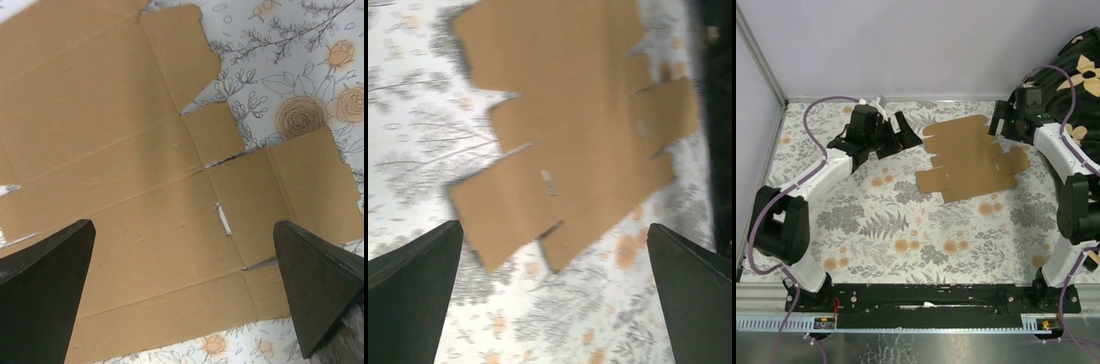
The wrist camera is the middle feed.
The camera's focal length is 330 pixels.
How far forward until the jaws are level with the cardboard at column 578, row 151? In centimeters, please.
18.6 cm or so.

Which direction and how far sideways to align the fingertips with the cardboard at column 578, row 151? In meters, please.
Maybe 0.022 m to the right.

